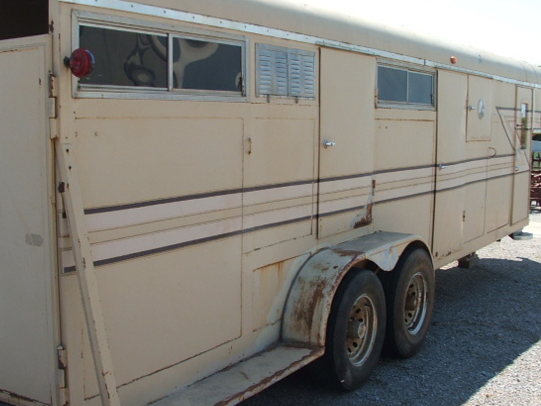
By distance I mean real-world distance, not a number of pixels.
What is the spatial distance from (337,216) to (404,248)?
27.7 inches

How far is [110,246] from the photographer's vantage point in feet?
10.2

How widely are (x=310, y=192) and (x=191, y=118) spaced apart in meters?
1.30

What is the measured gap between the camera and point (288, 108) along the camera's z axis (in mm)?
4273

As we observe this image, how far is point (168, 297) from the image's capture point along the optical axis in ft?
11.3

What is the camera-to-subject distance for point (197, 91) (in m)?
3.54

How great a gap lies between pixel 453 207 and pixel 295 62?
119 inches

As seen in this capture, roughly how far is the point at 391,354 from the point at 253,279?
1.76 m

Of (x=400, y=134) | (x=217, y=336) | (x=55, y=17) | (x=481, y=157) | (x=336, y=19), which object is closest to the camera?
(x=55, y=17)

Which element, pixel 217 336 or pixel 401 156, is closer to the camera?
pixel 217 336

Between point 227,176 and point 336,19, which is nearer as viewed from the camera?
point 227,176

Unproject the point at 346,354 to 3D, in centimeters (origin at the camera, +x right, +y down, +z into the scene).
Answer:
(51, 102, 450)

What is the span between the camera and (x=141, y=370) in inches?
130

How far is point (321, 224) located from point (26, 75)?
7.78 ft

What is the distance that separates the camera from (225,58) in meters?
3.71

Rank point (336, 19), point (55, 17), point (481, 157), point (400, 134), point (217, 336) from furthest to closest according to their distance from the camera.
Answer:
point (481, 157), point (400, 134), point (336, 19), point (217, 336), point (55, 17)

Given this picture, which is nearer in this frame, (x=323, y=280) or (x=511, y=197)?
(x=323, y=280)

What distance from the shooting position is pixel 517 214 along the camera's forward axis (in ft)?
27.6

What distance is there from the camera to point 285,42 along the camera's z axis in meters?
4.19

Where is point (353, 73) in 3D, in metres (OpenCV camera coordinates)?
(0.60, -0.94, 4.88)

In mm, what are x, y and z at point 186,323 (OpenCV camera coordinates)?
(-446, 642, 3546)

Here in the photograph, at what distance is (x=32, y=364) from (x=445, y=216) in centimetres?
444

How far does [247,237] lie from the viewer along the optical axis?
157 inches
